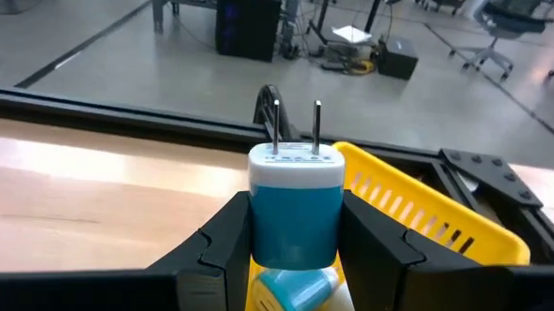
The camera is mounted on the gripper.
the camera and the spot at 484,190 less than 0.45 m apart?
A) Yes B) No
A
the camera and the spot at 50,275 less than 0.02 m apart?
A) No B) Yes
A
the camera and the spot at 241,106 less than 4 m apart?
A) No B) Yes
B
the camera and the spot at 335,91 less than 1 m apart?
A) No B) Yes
A
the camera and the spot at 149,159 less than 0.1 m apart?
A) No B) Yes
A
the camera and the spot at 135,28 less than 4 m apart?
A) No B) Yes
B
